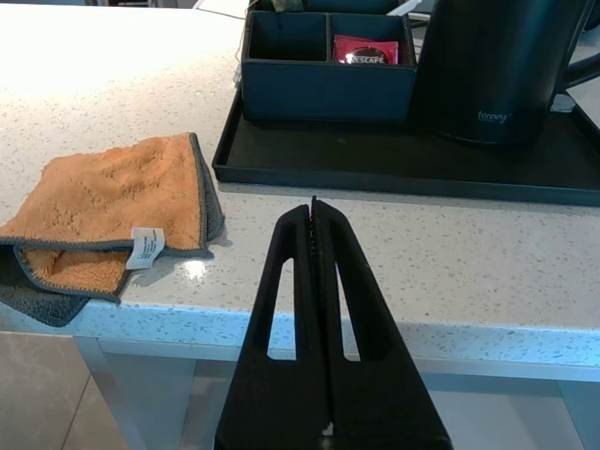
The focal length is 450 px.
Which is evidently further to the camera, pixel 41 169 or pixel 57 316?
pixel 41 169

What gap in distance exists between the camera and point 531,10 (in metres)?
0.36

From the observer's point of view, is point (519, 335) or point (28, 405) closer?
point (519, 335)

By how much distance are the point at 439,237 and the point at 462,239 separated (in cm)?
1.6

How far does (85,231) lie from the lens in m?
0.28

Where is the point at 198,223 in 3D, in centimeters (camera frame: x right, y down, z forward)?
(-7.2, -0.1, 31.6)

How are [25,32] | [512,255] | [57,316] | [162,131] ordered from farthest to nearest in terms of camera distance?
[25,32] > [162,131] > [512,255] > [57,316]

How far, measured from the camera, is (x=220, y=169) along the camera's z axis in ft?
1.18

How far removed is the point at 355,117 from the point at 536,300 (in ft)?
0.80

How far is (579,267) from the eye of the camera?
1.070 ft

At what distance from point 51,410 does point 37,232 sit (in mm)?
1018

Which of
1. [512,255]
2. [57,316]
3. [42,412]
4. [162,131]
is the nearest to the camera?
[57,316]

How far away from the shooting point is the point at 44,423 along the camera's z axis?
3.397ft

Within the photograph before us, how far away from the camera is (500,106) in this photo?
1.350 ft

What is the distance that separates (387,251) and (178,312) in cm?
15.2

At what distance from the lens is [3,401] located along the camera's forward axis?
1.08 metres

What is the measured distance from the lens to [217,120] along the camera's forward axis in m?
0.44

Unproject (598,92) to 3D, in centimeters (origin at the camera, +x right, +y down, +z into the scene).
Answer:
(34.3, -15.2, 53.4)

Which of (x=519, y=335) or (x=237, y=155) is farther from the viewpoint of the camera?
(x=237, y=155)

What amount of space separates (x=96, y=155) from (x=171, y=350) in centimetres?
16.5

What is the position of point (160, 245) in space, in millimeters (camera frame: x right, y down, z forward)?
(-91, 14, 289)

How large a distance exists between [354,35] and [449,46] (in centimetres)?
11.6

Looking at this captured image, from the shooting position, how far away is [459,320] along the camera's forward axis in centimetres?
28.6
